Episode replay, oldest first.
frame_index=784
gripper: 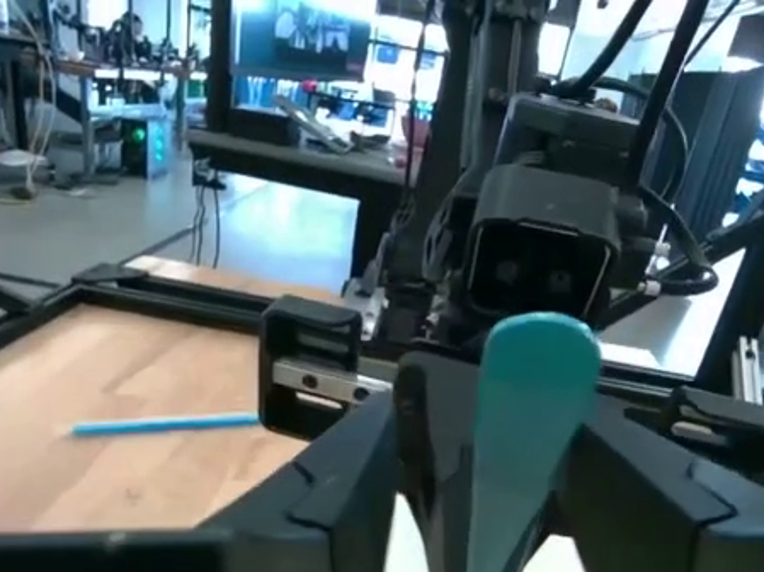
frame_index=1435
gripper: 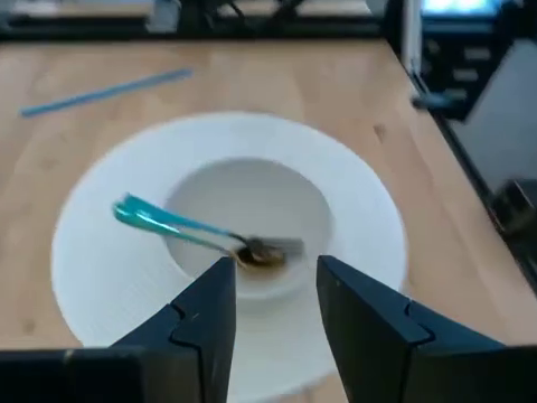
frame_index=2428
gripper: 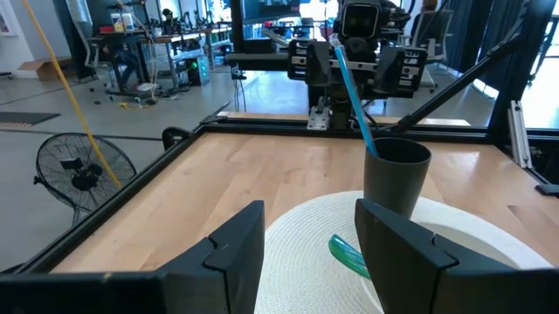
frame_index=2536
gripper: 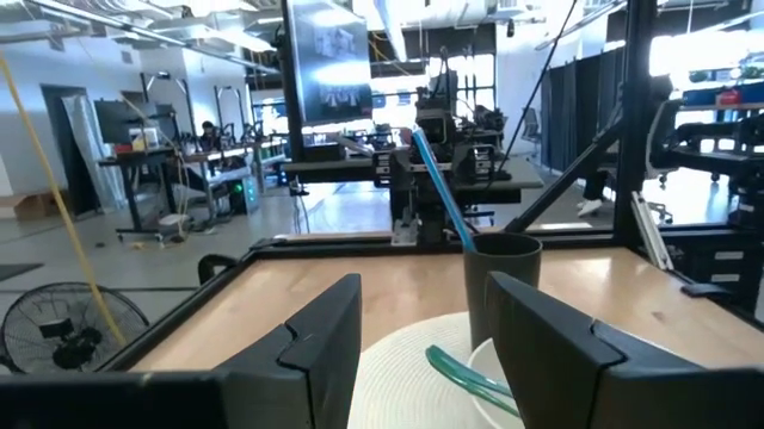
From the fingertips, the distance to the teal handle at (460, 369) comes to 19.7cm.
